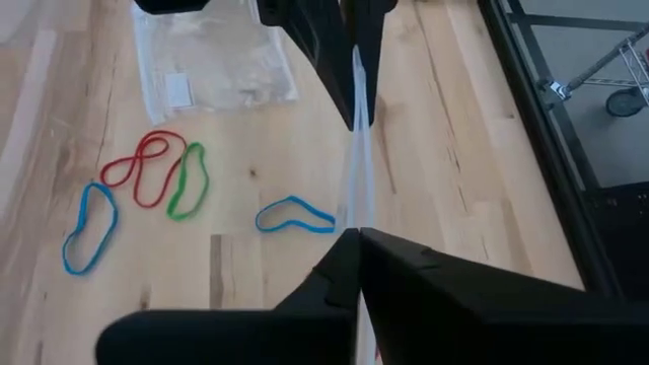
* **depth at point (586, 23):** 171.4 cm.
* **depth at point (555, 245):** 33.9 cm.
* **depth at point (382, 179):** 33.6 cm.
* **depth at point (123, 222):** 28.1 cm.
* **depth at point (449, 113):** 38.2 cm.
